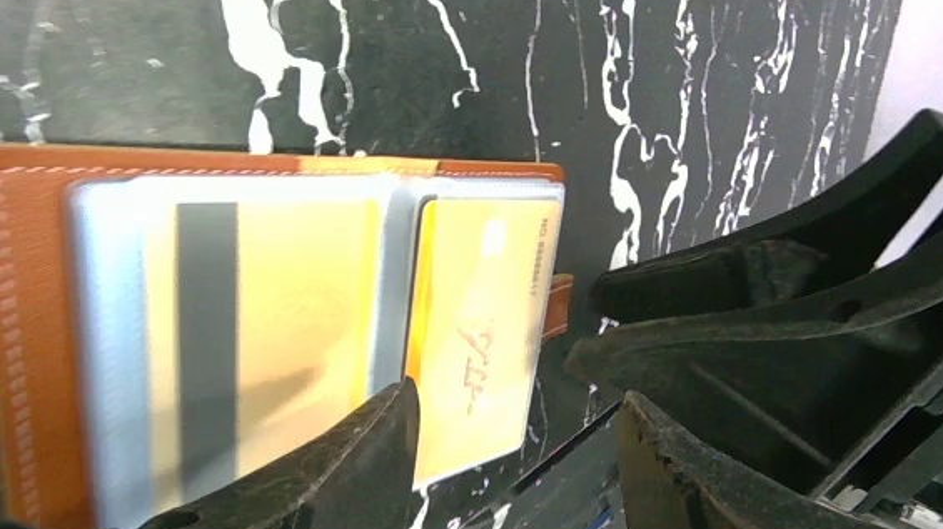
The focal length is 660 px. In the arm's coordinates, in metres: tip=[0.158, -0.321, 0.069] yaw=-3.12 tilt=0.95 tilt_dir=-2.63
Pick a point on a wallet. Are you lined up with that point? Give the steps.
Wallet: at (109, 229)
Spot straight below the gripper: (390, 342)
Gap right in the picture ≈ -0.057 m
Gap up in the picture ≈ 0.047 m
Picture right, in the arm's axes = (cos(yaw), sin(yaw)) = (cos(-3.12), sin(-3.12)) = (-1.000, -0.022)
Picture up, in the arm's axes = (-sin(yaw), cos(yaw)) = (0.022, -1.000)
Move = gap right · picture right + gap up · picture up = -0.057 · (-1.000, -0.022) + 0.047 · (0.022, -1.000) = (0.058, -0.046) m
Goal = tip + move = (0.158, -0.321) + (0.058, -0.046) = (0.216, -0.367) m
Length of the move = √(0.058² + (-0.046)²) = 0.074 m
Lined up (within 0.02 m)? 0.074 ≥ 0.02, so no
